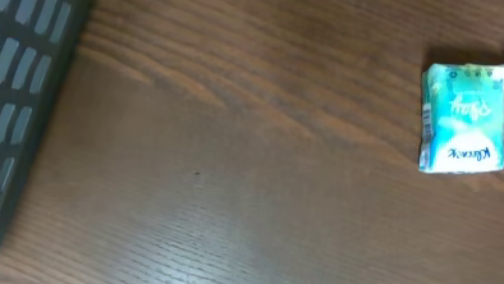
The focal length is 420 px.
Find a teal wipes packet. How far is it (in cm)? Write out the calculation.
Position in the image: (463, 88)
Edges: (463, 65), (463, 172)
Size in the image = 172 − 65 = 107 px
Physical size ≈ 7.3 cm
Depth = focal length × physical size / size in the image = 420 × 7.3 / 107 = 28.7 cm
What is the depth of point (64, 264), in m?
0.336
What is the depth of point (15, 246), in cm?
33.6
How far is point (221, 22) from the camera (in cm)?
31.5
